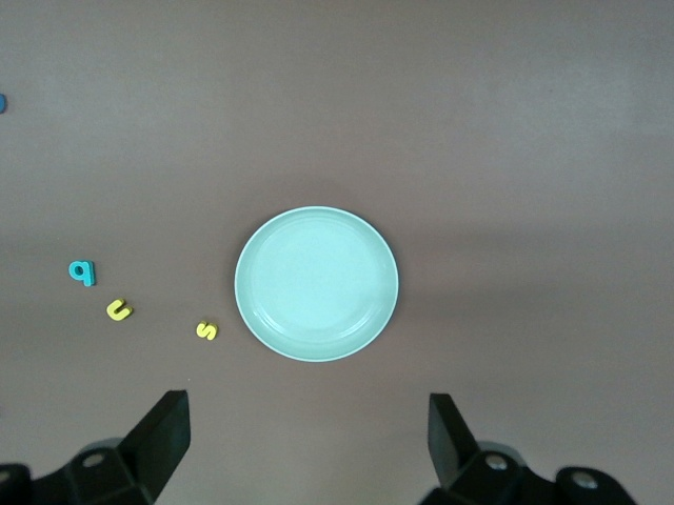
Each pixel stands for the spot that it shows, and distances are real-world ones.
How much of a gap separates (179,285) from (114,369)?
0.492ft

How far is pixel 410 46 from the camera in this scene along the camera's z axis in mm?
457

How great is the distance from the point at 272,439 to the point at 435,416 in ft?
1.62

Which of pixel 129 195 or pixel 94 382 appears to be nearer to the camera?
pixel 129 195

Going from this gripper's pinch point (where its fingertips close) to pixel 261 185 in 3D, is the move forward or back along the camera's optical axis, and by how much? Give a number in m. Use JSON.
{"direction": "forward", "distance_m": 0.322}

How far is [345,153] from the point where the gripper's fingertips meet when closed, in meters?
0.36

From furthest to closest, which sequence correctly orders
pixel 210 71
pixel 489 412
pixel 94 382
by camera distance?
1. pixel 489 412
2. pixel 94 382
3. pixel 210 71

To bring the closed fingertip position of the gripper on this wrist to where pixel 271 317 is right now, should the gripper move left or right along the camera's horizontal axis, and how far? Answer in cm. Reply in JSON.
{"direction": "left", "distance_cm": 7.6}

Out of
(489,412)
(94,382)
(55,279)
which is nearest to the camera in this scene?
(55,279)

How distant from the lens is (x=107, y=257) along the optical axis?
0.50 metres

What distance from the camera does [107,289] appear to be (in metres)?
0.51

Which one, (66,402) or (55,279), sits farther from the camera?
(66,402)

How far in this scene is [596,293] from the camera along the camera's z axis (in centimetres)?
53.7

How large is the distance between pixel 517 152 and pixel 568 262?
16.1 centimetres

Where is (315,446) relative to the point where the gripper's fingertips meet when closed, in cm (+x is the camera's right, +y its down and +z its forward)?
(-2.3, 21.3, 41.1)

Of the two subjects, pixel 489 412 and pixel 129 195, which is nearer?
pixel 129 195

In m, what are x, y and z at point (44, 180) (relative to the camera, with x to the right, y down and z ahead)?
(-0.345, -0.086, 0.472)

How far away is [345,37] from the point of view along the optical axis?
1.481 feet

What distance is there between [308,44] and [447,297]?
0.35 meters

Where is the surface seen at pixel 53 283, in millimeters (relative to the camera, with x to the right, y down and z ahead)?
(-356, 37, 501)

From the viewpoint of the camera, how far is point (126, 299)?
51.1 centimetres

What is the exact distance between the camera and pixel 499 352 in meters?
0.55

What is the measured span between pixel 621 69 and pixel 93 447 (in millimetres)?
601

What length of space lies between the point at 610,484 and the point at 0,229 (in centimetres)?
61.4

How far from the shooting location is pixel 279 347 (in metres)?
0.51

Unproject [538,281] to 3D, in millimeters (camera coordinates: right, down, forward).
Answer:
(260, 36, 530)

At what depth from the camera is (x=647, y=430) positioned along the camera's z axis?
1.943 ft
